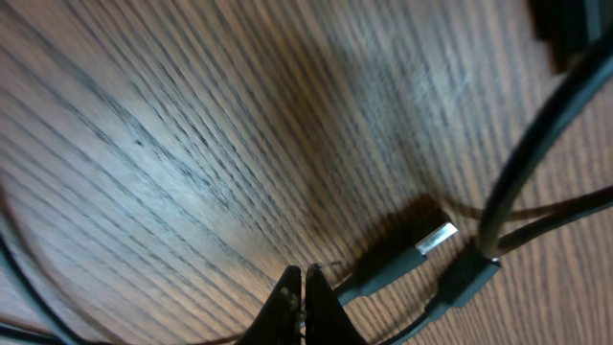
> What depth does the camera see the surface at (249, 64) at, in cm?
8.0 centimetres
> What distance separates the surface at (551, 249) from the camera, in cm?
11.5 centimetres
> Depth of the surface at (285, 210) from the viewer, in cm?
10.3 centimetres
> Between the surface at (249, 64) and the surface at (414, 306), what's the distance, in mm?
112 millimetres
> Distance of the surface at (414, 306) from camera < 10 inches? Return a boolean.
true
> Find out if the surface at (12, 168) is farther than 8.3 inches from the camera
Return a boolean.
false
